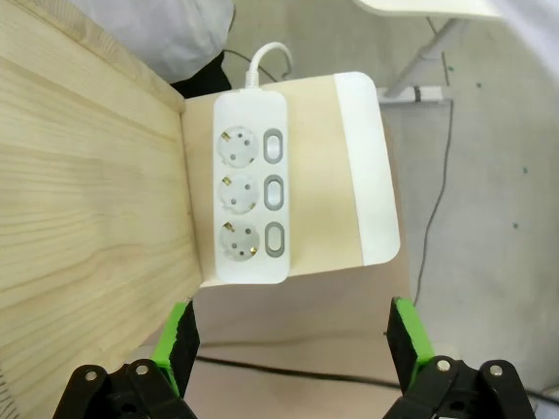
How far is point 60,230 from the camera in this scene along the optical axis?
0.14m

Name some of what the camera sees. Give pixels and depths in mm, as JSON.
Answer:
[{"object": "power strip", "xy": [249, 200], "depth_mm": 313}]

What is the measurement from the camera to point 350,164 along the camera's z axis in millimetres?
345

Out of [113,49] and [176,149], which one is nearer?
[113,49]

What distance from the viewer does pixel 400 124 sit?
127.9 cm

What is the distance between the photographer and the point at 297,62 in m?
1.28

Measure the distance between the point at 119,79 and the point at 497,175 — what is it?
1.45 m

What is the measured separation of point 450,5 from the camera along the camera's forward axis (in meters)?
0.40

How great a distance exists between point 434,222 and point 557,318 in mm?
866

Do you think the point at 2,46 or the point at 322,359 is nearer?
the point at 2,46

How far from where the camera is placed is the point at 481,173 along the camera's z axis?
1262 millimetres

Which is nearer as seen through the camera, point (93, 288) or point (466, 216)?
point (93, 288)

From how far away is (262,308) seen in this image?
1.330ft

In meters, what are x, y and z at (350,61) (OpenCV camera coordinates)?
(0.275, -0.575, 1.269)

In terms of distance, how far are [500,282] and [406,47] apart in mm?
1054

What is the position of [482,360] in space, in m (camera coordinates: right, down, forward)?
(0.894, 0.663, 1.270)

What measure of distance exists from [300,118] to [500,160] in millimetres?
1280

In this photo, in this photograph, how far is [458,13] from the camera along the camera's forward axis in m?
0.39
